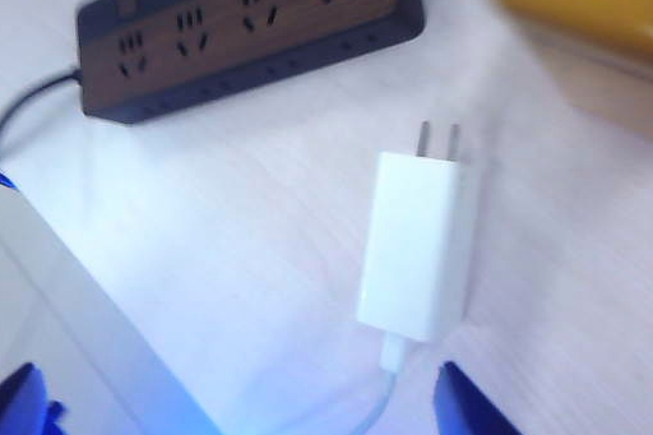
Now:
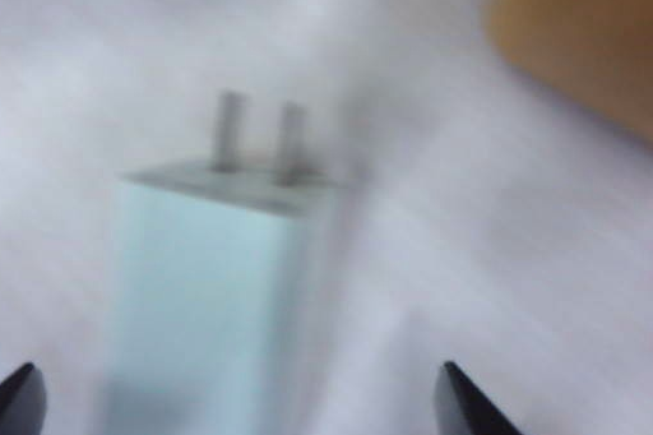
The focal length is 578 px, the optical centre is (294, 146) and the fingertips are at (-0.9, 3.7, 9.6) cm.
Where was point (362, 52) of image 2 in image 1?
[493, 103]
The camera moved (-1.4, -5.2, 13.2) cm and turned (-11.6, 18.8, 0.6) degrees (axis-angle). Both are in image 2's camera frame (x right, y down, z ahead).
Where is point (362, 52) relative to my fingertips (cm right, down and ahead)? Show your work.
In image 1: (493, 103)
Lens distortion: small
Corrected for the turn = (493, 103) rotated by (11.6, -18.8, -0.6) degrees = (298, -14)
Parallax in y = -14 - 52 = -66 px
Pixels from centre = -14 - 146 = -160 px
Depth = (focal length * move down - pixels from centre * move ahead) / parallax = (578 * (-5.2) - (-160) * 13.2) / (-66) = (-3005.6 - (-2112)) / (-66) = -893.6 / (-66) = 13.5 cm
Right of the camera = (x - centre x) * depth / focal length = (362 - 294) * 13.5 / 578 = 1.6 cm
Down from the camera = (y - centre y) * depth / focal length = (52 - 146) * 13.5 / 578 = -2.2 cm
Offset = (right, down, depth) - fingertips = (1.6, -2.2, 13.5) - (-0.9, 3.7, 9.6) = (2.5, -5.9, 3.9) cm
Is that point where the fingertips would close? no
